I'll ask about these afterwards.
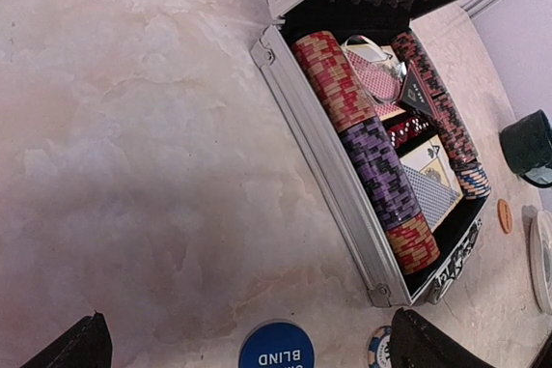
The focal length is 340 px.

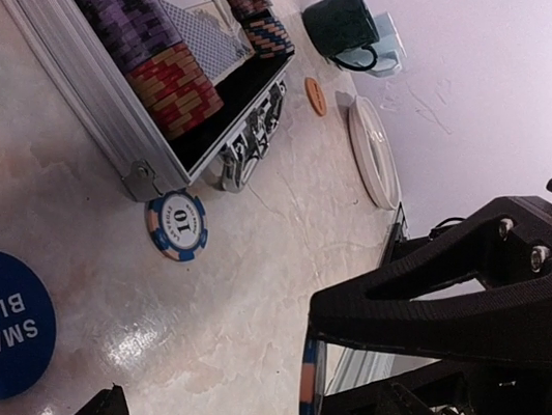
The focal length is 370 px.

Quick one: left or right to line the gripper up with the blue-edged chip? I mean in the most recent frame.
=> left
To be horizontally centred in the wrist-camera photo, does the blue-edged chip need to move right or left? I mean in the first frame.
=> left
